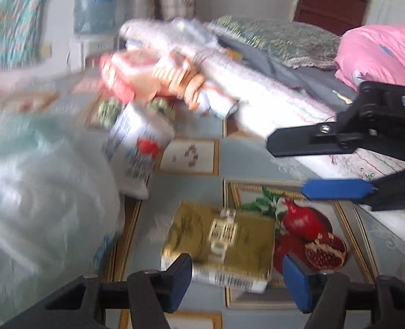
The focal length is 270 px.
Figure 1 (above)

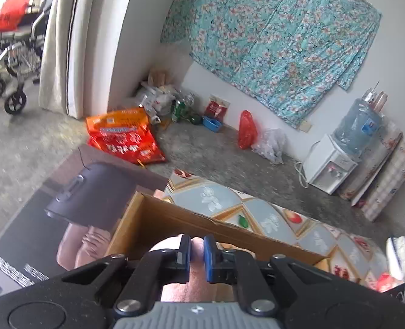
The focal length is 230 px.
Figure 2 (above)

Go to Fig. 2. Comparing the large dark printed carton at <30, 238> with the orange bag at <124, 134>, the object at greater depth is the orange bag.
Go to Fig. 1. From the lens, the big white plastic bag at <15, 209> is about 127 mm away.
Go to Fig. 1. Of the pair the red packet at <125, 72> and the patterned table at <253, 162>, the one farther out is the red packet.
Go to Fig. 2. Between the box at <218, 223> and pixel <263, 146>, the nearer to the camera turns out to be the box at <218, 223>.
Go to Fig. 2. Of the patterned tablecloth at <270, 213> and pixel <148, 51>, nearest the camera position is the patterned tablecloth at <270, 213>.
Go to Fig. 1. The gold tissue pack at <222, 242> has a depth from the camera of 182 mm.
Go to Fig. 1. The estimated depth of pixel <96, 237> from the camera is 162 mm.
